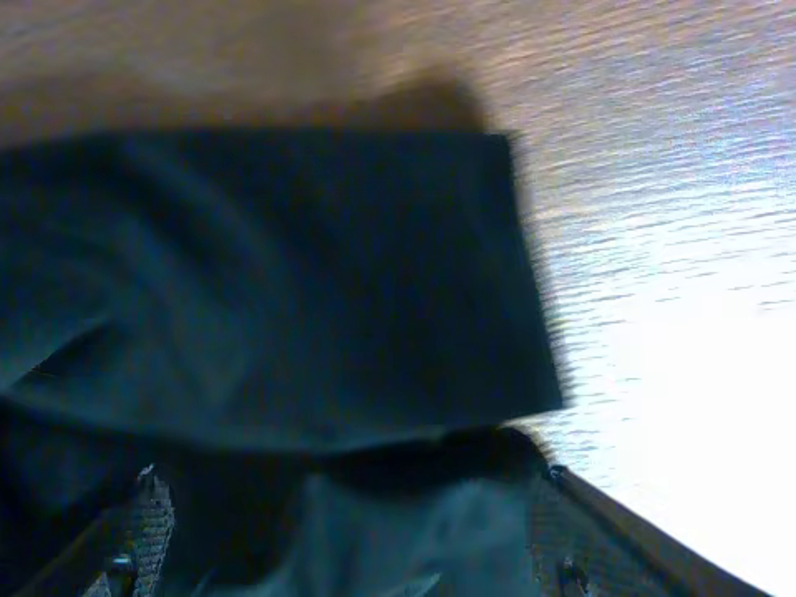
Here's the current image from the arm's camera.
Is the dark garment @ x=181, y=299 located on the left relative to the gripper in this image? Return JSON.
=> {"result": true}
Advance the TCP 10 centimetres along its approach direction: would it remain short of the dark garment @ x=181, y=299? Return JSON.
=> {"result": false}
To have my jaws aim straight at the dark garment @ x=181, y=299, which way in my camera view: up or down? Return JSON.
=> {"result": "up"}
